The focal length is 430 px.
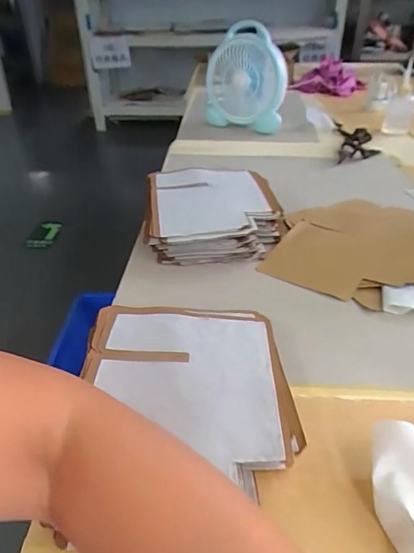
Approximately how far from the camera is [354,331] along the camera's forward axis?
538 mm

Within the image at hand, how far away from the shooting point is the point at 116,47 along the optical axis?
7.665ft

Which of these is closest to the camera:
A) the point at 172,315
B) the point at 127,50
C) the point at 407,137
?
the point at 172,315

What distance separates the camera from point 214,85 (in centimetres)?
120.1

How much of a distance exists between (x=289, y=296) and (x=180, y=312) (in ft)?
0.518

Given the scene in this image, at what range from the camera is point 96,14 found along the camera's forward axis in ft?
7.135

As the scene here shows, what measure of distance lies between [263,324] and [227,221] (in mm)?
306

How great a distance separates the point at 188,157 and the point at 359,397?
0.750 meters

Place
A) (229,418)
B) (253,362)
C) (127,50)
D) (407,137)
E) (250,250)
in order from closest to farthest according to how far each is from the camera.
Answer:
(229,418) → (253,362) → (250,250) → (407,137) → (127,50)

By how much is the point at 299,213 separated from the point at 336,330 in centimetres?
27.1

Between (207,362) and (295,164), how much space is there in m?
0.667

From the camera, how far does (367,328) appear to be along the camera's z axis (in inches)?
21.29

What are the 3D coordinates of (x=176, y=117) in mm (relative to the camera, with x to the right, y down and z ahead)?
(-188, -973, 2655)

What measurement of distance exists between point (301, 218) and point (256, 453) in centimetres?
46.3

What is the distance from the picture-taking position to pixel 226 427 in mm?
391

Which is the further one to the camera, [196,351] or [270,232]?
[270,232]

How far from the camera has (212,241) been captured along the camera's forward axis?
2.026 ft

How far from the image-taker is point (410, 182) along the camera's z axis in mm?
952

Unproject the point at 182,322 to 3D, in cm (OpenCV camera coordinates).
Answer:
(-2.8, 5.4, 50.3)

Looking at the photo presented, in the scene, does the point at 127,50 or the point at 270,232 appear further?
the point at 127,50

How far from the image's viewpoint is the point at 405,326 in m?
0.540

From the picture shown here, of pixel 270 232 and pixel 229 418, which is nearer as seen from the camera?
pixel 229 418

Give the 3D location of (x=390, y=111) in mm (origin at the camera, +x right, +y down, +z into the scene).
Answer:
(458, -409, 1075)
